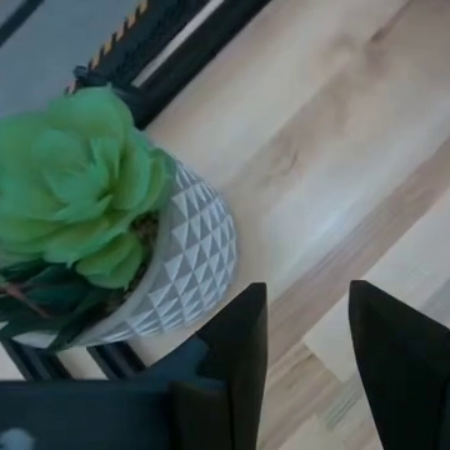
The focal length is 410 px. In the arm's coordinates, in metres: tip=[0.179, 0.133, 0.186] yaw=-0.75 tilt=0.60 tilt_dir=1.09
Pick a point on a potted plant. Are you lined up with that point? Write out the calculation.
Potted plant: pixel (68, 188)
Where the gripper would land if lowered vertically: (333, 314)
Gap right in the image ≈ -0.114 m
Gap up in the image ≈ 0.054 m
Image right, in the arm's axes = (cos(yaw), sin(yaw)) = (cos(-0.75), sin(-0.75)) = (0.732, -0.682)
Image up, in the arm's axes = (-sin(yaw), cos(yaw)) = (0.682, 0.732)
Move = gap right × image right + gap up × image up = -0.114 × (0.732, -0.682) + 0.054 × (0.682, 0.732) = (-0.047, 0.117) m
New position = tip + move = (0.179, 0.133) + (-0.047, 0.117) = (0.132, 0.250) m
Length of the move = √((-0.047)² + 0.117²) = 0.126 m
Lined up (within 0.02 m)? 0.126 ≥ 0.02, so no
